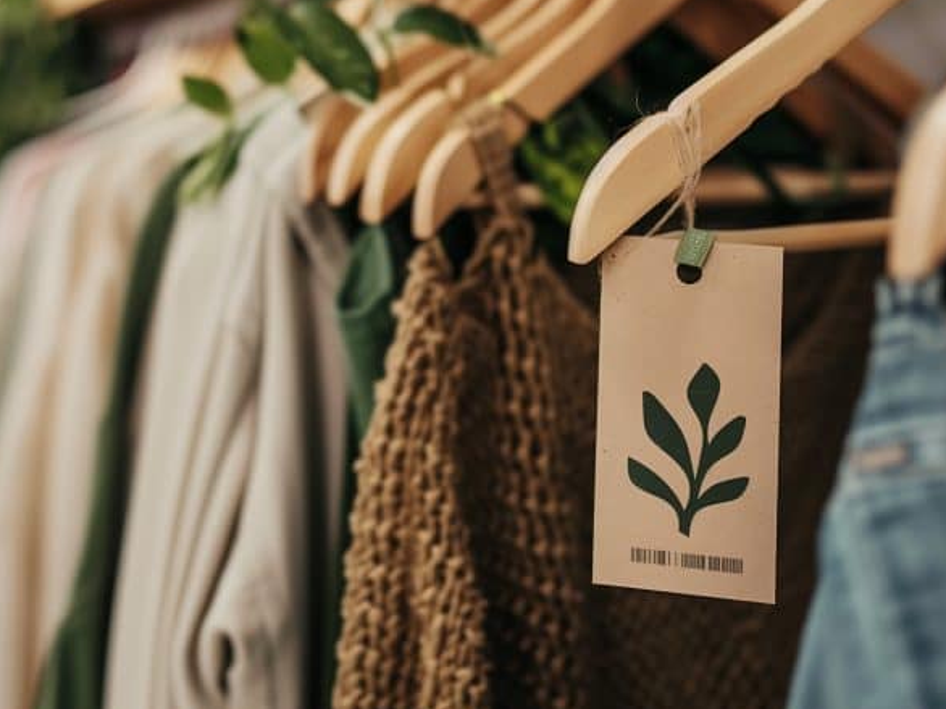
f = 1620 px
Based on the photo, the length of the brown paper hang tag at pixel 690,420 is estimated at 94 millimetres.
Side to side, the width of the brown paper hang tag at pixel 690,420 is about 46 millimetres.
Of the brown paper hang tag at pixel 690,420 and the knitted brown sweater at pixel 530,511, the more remote from the camera is the knitted brown sweater.
Straight-line distance, the brown paper hang tag at pixel 690,420 to the knitted brown sweater at pixel 530,511: 101 millimetres.
